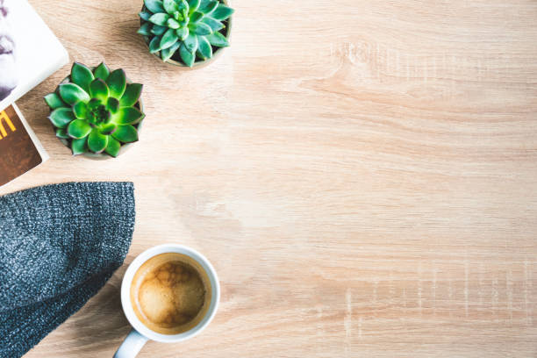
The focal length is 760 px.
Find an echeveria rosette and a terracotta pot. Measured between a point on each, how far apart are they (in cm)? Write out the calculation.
Echeveria rosette: pixel (96, 110), depth ≈ 60.1 cm
Terracotta pot: pixel (123, 146), depth ≈ 61.1 cm
Gap in the image plane ≈ 3.5 cm
Depth gap = 61.1 - 60.1 = 1.0 cm
Straight-line distance = sqrt(gap in the image plane^2 + depth gap^2) = sqrt(3.5^2 + 1.0^2) = 3.6 cm
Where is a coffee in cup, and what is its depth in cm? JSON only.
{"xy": [170, 293], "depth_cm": 65.7}
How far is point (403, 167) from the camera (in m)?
0.671
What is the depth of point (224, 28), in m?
0.623
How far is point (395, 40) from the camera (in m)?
0.670
